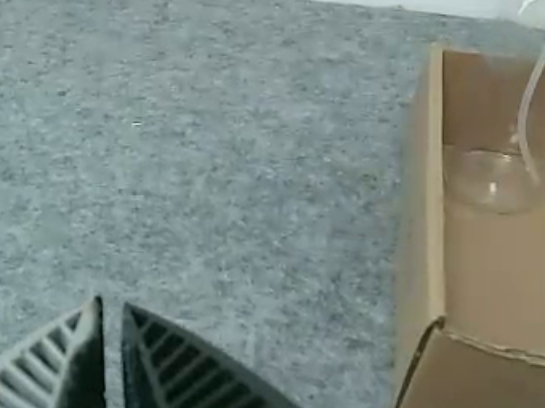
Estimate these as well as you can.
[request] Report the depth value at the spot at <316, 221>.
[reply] 31.4 cm
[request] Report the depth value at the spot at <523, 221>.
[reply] 32.2 cm
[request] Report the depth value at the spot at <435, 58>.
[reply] 31.3 cm
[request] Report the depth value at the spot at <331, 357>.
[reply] 26.4 cm
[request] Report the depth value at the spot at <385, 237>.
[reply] 31.0 cm
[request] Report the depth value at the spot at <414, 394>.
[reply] 23.4 cm
